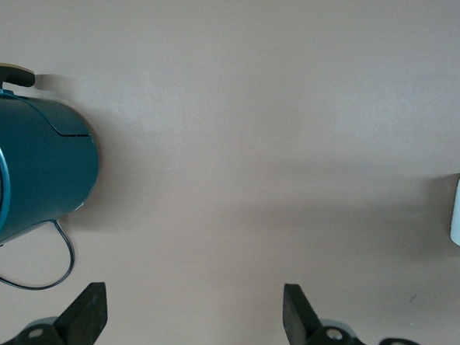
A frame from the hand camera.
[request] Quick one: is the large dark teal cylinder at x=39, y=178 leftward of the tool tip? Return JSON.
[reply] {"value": true}
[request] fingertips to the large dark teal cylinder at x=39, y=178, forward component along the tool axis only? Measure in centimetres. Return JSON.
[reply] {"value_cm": 24.6}
